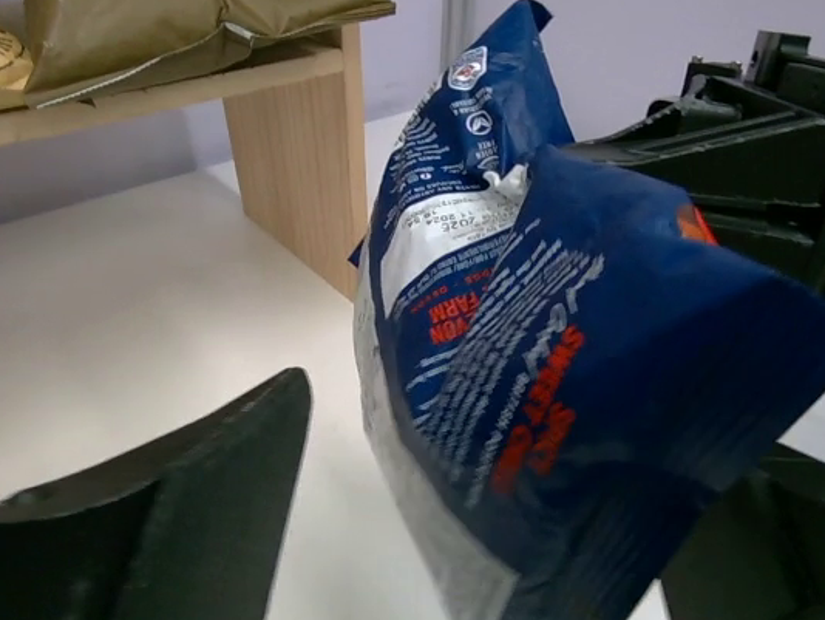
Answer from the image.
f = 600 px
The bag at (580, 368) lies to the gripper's right.
